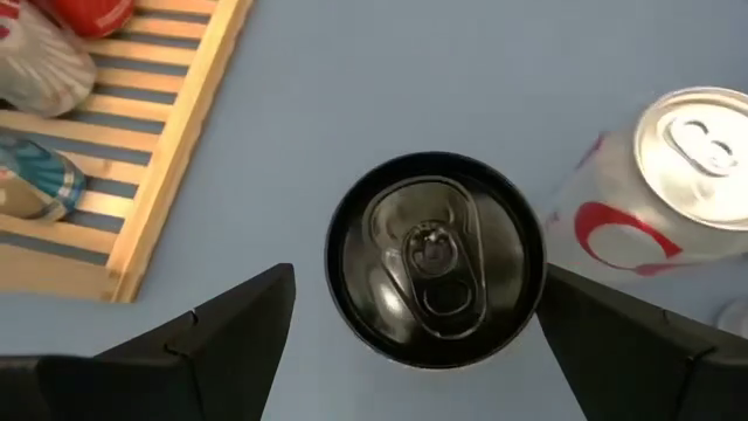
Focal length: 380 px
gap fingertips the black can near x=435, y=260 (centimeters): 1.4
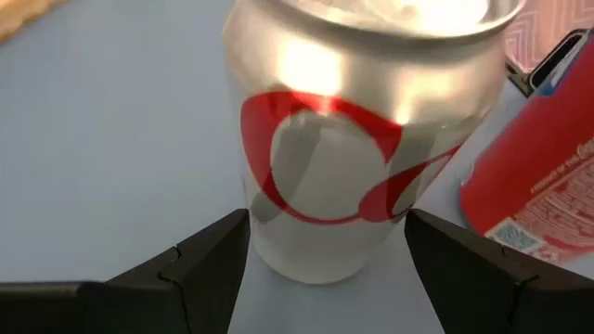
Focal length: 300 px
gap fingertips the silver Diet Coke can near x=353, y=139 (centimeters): 5.0
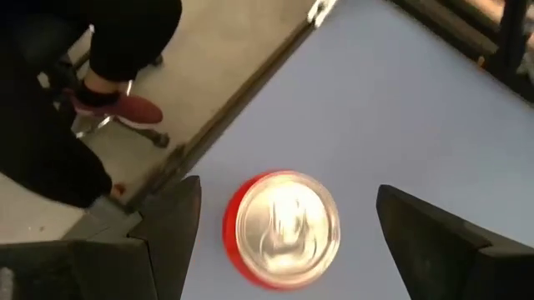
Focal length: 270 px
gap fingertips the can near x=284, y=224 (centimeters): 2.9
